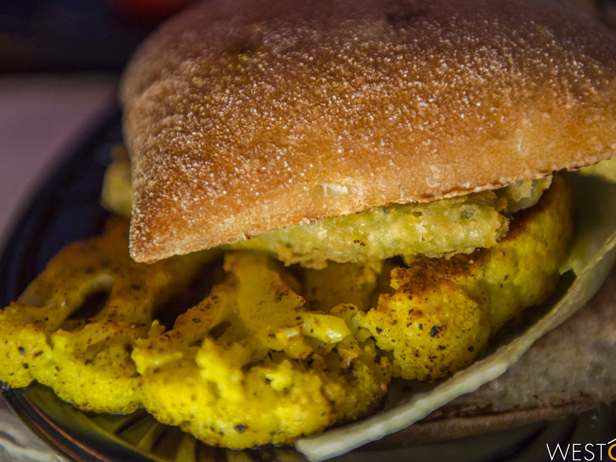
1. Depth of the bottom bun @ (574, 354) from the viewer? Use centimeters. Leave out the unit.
13.9
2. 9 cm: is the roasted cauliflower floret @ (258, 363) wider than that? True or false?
false
